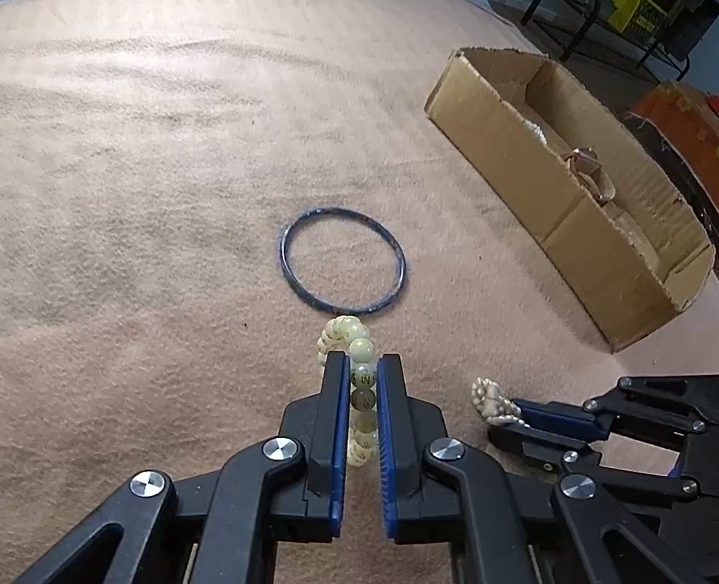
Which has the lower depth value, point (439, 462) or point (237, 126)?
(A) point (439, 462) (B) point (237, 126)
A
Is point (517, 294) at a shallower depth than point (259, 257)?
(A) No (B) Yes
A
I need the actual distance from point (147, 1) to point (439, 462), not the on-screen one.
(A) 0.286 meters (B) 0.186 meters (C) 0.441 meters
C
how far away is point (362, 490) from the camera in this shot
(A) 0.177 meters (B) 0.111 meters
A
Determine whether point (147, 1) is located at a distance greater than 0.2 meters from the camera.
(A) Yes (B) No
A
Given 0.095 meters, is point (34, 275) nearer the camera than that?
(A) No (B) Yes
A
